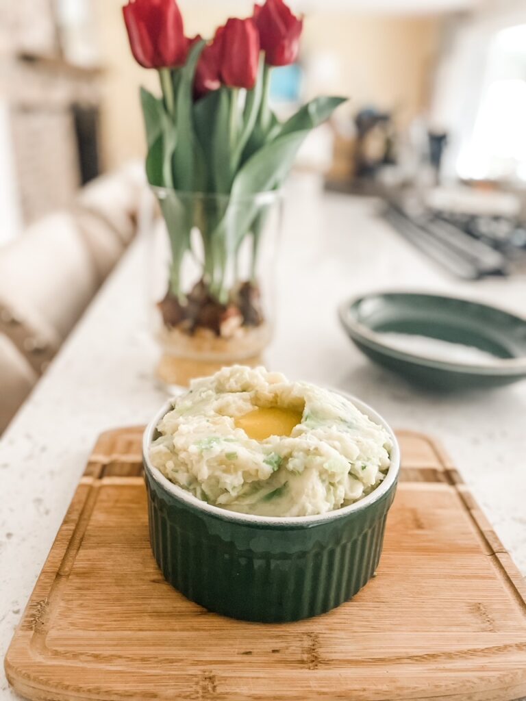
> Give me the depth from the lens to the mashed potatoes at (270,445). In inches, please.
13.7 in
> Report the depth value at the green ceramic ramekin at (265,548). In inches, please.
13.1 in
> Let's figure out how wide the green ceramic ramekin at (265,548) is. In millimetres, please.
99 mm
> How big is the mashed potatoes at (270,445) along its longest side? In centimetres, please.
9.8 cm
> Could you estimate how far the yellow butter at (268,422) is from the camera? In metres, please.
0.372 m
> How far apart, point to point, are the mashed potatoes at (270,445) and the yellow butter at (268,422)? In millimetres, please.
25 mm
